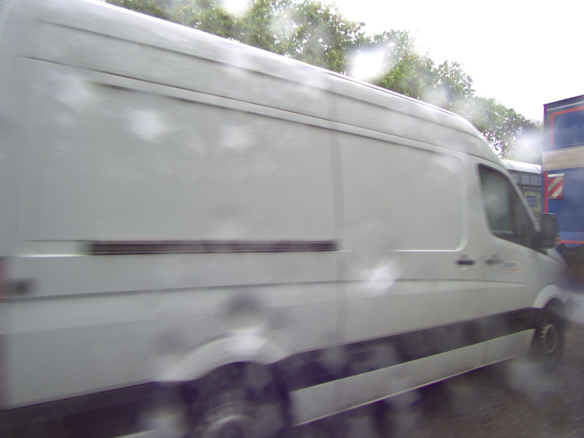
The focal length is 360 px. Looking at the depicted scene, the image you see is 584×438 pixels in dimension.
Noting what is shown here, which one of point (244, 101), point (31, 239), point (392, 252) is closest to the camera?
point (31, 239)

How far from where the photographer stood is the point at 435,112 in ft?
9.75

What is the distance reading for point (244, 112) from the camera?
2.05 metres

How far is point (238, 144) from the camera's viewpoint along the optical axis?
80.5 inches

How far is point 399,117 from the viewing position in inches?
109

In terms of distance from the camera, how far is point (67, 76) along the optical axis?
5.34 ft

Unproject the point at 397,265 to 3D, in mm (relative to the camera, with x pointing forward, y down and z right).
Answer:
(2571, 323, 757)

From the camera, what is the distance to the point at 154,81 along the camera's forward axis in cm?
182

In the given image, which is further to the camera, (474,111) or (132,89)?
(474,111)

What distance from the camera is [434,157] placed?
9.48ft

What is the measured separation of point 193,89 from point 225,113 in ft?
0.65

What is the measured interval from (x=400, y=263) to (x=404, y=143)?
88 cm

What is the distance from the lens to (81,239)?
1594mm

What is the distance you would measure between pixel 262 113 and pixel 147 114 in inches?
24.8

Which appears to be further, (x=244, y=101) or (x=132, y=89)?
(x=244, y=101)

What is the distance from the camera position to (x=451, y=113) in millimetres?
3097

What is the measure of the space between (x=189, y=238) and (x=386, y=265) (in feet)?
4.61

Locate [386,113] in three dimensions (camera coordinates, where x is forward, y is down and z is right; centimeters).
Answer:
(271, -77, 72)

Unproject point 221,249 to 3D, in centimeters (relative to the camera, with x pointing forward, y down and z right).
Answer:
(192, 16, -38)

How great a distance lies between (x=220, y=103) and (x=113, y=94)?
52 centimetres

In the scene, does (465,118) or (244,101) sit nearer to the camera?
(244,101)

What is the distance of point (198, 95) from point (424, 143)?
1817 mm

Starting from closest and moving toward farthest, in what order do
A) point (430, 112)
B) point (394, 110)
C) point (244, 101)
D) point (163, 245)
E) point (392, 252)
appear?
point (163, 245) < point (244, 101) < point (392, 252) < point (394, 110) < point (430, 112)
